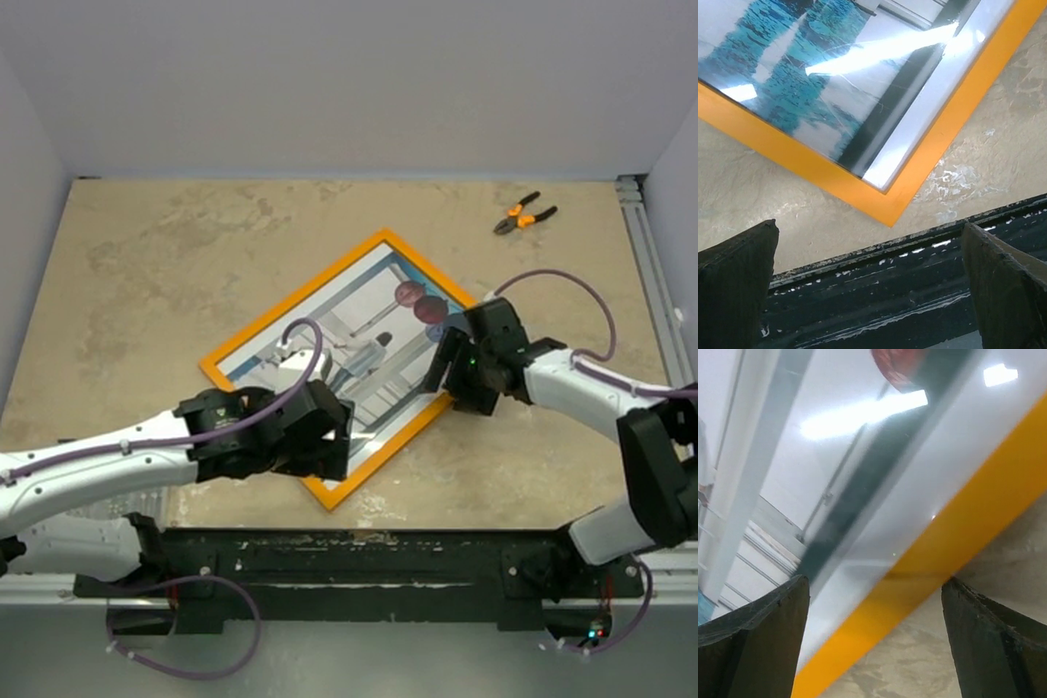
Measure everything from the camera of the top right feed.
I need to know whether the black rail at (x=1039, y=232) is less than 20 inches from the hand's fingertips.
yes
